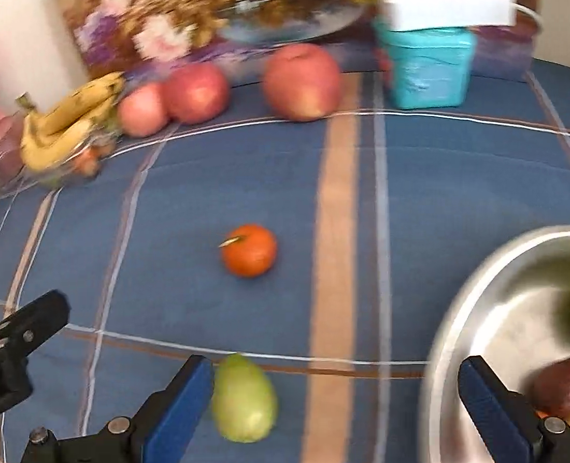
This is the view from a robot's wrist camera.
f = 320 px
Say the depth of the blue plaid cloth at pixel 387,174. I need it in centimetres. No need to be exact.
Somewhere near 24 centimetres.

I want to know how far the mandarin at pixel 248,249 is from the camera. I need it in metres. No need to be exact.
Roughly 0.21 metres from the viewpoint.

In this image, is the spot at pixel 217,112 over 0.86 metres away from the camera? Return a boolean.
False

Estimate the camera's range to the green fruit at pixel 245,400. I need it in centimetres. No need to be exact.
Its depth is about 16 centimetres.

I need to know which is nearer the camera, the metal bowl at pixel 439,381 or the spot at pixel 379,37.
The metal bowl at pixel 439,381 is nearer the lens.

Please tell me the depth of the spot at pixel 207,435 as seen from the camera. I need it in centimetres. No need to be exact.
Somewhere near 18 centimetres.

